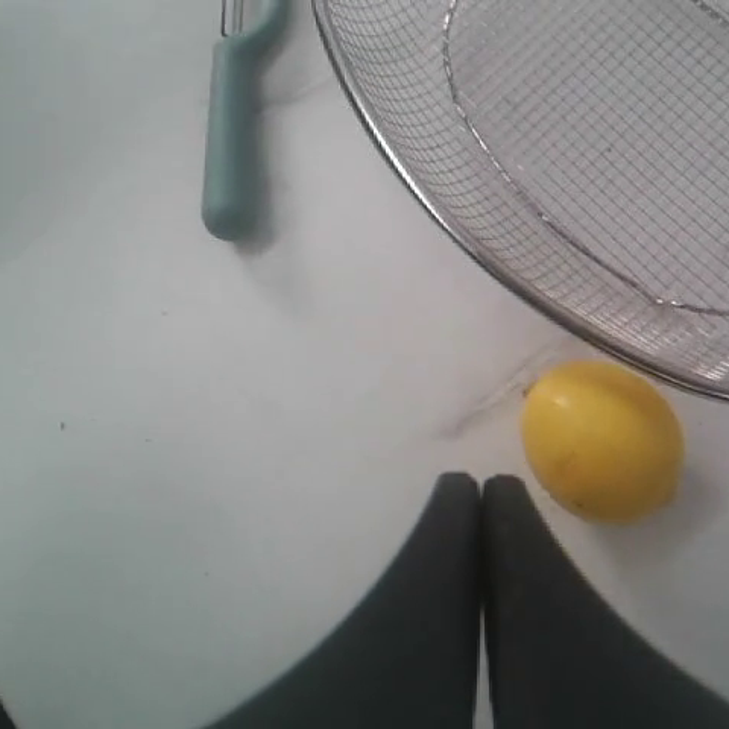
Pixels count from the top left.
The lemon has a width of 60 mm.
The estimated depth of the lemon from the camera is 271 mm.
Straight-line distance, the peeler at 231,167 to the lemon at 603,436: 207 mm.
